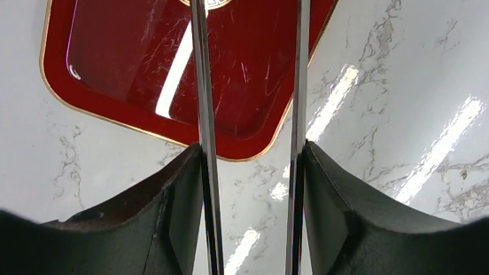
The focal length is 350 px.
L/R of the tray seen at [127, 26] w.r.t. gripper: left
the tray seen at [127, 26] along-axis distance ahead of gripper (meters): 0.113
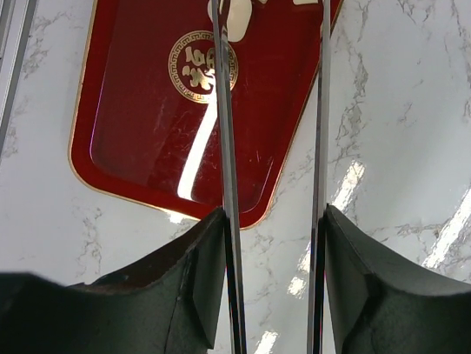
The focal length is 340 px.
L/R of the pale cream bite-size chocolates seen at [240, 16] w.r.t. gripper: left
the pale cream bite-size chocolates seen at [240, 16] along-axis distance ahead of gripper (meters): 0.162
